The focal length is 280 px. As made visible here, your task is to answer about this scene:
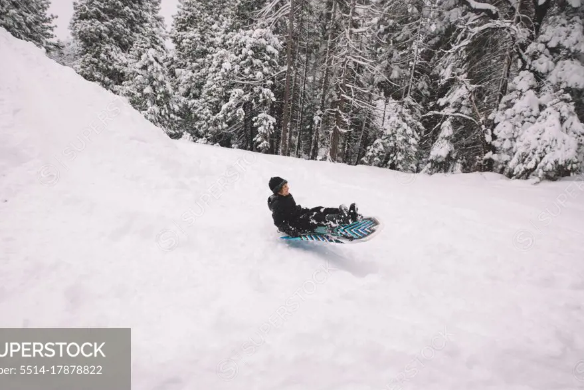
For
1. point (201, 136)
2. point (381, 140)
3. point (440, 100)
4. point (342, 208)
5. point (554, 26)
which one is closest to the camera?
point (342, 208)

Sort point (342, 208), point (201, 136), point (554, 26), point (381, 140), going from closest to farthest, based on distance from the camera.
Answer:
point (342, 208), point (554, 26), point (381, 140), point (201, 136)

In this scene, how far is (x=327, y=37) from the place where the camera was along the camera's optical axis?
20285 mm

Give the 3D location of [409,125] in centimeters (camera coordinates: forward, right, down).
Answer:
(2000, 798, -472)

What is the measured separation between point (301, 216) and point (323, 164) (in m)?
6.82

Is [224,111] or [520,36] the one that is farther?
[224,111]

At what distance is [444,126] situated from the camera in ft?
53.0

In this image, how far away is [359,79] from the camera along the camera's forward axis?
16454mm

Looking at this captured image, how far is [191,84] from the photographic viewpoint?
80.5 ft

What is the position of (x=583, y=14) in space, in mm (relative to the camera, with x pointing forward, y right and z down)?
(11705, 11060, -6820)

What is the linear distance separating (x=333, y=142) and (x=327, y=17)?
32.2 feet

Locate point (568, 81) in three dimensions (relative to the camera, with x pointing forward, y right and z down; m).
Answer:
(11.13, 10.09, -4.13)

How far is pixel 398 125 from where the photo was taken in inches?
758

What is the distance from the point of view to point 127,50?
21861 millimetres

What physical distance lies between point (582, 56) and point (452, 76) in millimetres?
4333

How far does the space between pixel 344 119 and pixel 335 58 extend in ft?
10.6

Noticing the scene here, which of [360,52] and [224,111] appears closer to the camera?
[360,52]

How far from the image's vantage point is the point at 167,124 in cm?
2042

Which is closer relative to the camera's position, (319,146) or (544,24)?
(544,24)

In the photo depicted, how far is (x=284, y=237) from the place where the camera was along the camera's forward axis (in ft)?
17.9

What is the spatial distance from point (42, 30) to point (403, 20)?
27.1 meters

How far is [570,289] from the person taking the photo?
15.8 feet

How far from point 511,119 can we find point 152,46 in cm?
2117
